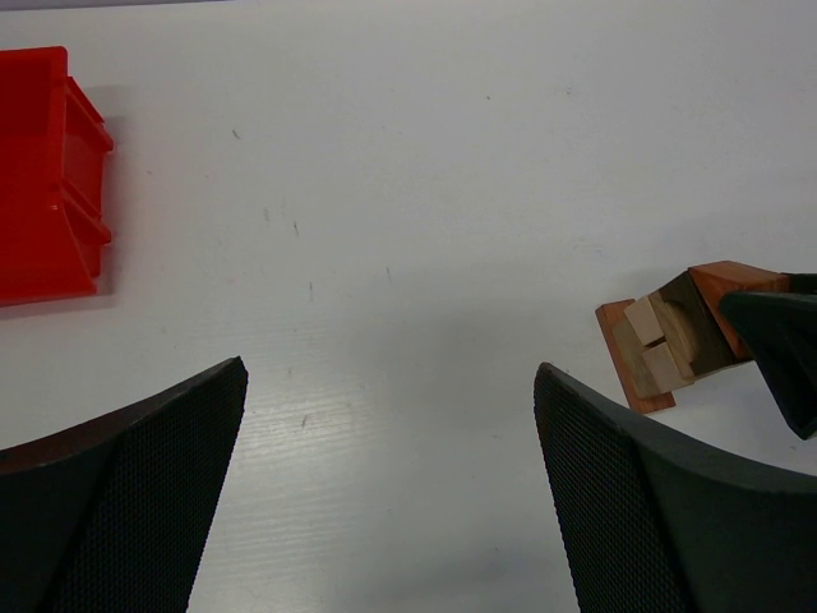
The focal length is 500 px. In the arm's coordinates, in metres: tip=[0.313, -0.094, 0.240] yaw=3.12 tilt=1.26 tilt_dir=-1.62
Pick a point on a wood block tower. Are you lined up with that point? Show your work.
Wood block tower: at (668, 340)
Going straight down, the gripper lands at: (379, 450)
Error right in the image: about 0.186 m
Error up in the image: about 0.064 m
Image right, in the arm's axes = (cos(yaw), sin(yaw)) = (cos(3.12), sin(3.12)) = (-1.000, 0.022)
Image up, in the arm's axes = (-sin(yaw), cos(yaw)) = (-0.022, -1.000)
Move = error right * image right + error up * image up = 0.186 * (-1.000, 0.022) + 0.064 * (-0.022, -1.000) = (-0.187, -0.060) m
Goal = tip + move = (0.313, -0.094) + (-0.187, -0.060) = (0.126, -0.154) m
Distance to move = sqrt((-0.187)^2 + (-0.060)^2) = 0.196 m
Lined up (within 0.02 m)? 0.196 >= 0.02, so no
